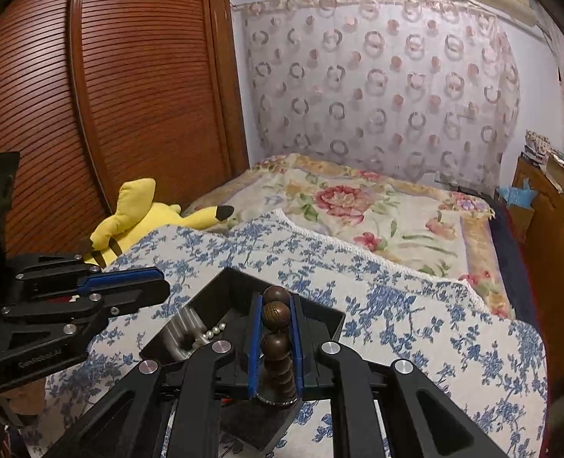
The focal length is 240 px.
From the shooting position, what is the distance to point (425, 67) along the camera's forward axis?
1201 mm

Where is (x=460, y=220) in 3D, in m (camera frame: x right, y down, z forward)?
(0.786, -0.049, 0.828)

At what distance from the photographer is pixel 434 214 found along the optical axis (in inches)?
34.83

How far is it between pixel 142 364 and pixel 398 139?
1.992 meters

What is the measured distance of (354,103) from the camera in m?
1.628

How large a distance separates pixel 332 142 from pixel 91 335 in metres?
2.051

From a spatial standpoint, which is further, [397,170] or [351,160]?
[351,160]

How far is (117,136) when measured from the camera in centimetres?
66.0

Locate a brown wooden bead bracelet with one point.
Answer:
(275, 314)

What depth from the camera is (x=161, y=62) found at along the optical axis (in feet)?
2.348

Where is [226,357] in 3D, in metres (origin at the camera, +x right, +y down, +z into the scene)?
(-0.019, 0.044, 0.071)

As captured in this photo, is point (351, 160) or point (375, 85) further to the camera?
point (351, 160)

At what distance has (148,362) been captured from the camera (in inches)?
2.45

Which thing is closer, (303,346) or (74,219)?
(303,346)

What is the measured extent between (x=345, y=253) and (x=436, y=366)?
1.758 ft

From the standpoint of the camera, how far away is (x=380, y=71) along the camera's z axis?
139.5 cm

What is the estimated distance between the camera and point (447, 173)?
5.075ft

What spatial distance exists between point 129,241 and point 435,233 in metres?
1.032

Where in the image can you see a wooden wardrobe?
[84, 98]
